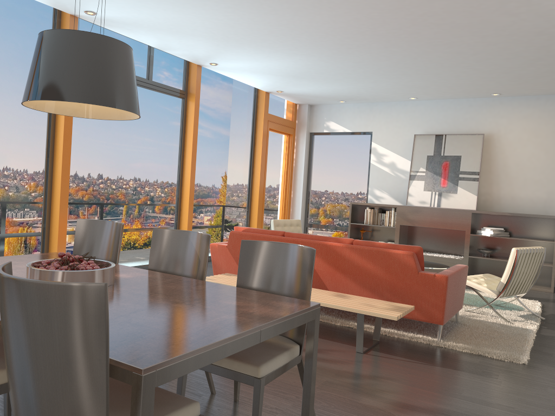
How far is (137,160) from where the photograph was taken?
679cm

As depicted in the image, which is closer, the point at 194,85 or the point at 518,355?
the point at 518,355

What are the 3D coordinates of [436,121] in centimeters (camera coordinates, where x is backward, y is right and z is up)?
(-886, 293, 153)

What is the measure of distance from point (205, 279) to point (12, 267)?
113cm

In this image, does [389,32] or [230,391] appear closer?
[230,391]

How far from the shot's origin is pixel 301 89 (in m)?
8.72

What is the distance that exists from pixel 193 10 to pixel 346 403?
13.8 ft

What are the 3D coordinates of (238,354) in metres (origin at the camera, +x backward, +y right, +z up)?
(-2.26, -0.18, -0.71)

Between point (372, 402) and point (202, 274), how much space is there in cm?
130

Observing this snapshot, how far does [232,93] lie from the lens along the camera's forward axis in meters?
8.54

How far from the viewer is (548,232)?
7774 mm

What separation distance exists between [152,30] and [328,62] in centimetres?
246

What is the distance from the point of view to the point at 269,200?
968cm

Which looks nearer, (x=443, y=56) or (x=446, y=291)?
(x=446, y=291)

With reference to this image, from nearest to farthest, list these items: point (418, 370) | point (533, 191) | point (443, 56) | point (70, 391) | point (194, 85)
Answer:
point (70, 391)
point (418, 370)
point (443, 56)
point (194, 85)
point (533, 191)

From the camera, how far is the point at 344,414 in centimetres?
276

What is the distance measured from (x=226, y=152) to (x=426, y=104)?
3.83m

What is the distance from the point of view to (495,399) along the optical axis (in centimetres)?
311

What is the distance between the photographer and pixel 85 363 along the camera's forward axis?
134 centimetres

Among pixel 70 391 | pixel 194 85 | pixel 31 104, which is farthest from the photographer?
pixel 194 85

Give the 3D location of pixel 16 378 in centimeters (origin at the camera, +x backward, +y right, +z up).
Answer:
(-140, -76, -51)

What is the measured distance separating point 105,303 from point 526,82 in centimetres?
756

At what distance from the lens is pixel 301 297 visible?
2578 mm
